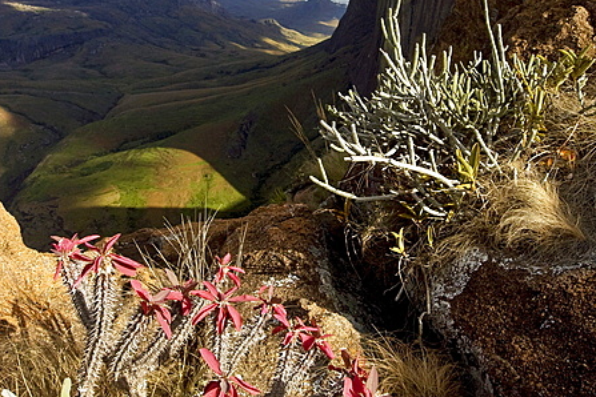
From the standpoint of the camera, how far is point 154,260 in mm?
4902

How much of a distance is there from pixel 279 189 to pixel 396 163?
4976 millimetres

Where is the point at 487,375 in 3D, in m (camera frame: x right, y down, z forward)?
(1.04, 0.95, 3.10)

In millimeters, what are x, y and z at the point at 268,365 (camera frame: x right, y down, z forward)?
(-160, 959, 3372)

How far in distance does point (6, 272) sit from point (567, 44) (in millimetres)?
4931

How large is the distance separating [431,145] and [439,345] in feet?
4.95

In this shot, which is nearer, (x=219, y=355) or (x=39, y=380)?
(x=219, y=355)

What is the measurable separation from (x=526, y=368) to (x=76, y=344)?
2.45 meters

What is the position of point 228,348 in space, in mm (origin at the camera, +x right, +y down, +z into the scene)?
(-283, 618, 2428)

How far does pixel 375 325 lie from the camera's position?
4056 millimetres

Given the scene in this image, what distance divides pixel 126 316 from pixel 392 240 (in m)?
2.21

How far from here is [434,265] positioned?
148 inches

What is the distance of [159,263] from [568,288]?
328 centimetres

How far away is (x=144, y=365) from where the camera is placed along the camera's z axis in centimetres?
253

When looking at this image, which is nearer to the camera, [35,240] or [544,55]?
[544,55]

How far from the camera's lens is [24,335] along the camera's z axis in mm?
3366

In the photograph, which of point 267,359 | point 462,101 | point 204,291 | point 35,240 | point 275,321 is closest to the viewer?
point 204,291

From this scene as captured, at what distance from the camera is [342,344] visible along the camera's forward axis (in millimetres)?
3511

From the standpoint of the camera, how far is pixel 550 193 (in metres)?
3.65

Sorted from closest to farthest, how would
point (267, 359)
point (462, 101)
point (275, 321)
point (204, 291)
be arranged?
point (204, 291) → point (275, 321) → point (267, 359) → point (462, 101)

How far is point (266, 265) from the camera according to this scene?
4310 mm

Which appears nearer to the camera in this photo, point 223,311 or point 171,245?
point 223,311

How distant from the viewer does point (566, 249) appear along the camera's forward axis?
348 cm
